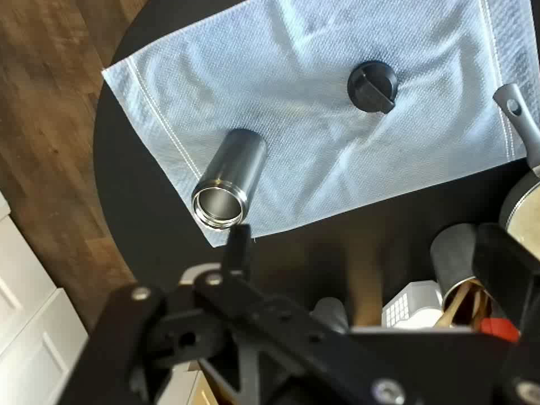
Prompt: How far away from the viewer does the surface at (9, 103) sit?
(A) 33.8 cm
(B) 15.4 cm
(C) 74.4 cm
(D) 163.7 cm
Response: (D) 163.7 cm

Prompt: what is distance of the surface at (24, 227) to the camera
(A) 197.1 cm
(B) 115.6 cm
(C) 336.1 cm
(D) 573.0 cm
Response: (A) 197.1 cm

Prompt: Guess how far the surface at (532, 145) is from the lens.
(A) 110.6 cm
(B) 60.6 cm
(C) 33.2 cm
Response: (B) 60.6 cm

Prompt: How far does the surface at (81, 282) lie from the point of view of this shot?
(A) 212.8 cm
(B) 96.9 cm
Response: (A) 212.8 cm

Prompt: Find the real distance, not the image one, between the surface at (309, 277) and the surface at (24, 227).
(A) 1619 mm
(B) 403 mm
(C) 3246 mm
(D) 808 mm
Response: (A) 1619 mm

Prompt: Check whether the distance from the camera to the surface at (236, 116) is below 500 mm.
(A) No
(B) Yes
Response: (A) No

